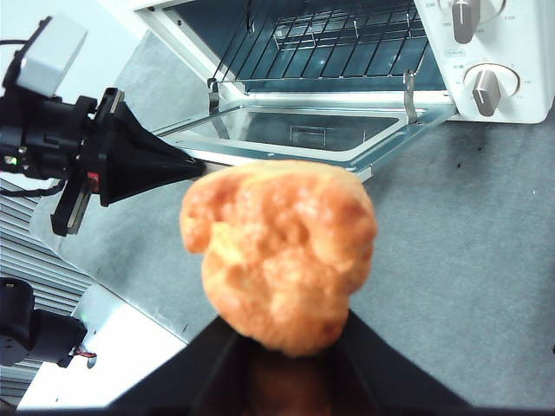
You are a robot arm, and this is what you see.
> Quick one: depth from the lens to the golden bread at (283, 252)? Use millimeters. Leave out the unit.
81
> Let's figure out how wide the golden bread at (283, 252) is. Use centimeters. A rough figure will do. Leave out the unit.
4
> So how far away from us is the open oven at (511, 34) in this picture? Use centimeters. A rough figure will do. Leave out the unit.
24
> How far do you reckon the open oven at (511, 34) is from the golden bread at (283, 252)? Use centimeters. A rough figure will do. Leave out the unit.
24
